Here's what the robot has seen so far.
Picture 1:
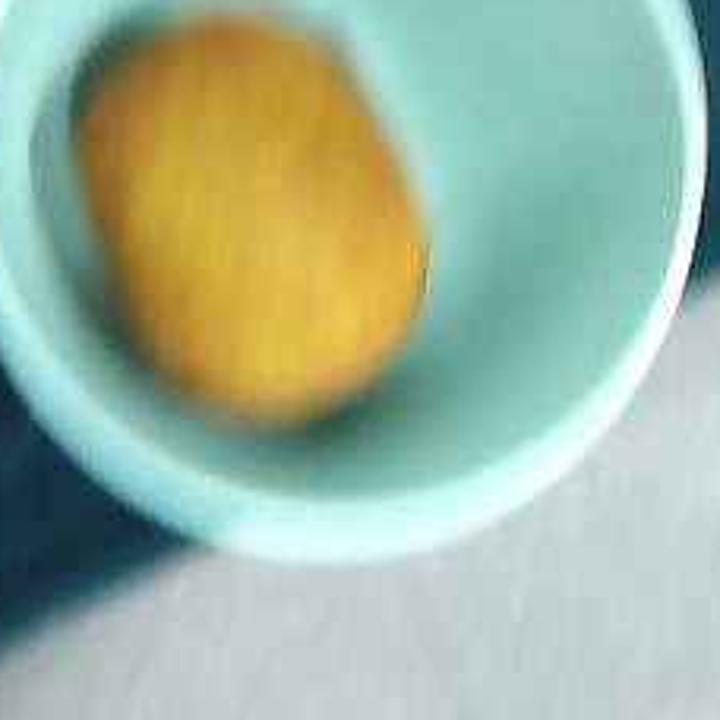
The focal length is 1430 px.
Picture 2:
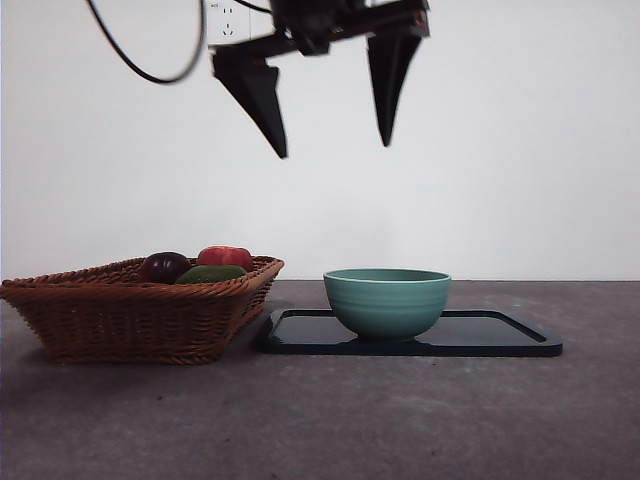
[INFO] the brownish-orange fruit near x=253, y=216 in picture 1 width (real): 0.056 meters
